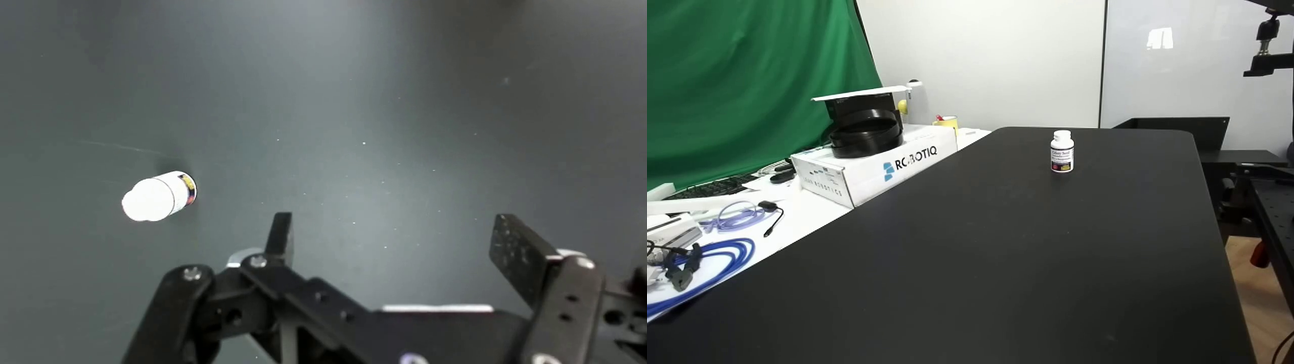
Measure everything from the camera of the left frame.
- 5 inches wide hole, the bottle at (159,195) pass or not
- yes
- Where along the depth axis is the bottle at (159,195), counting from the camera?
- 19.0 inches
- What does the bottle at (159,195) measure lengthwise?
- 4.2 inches
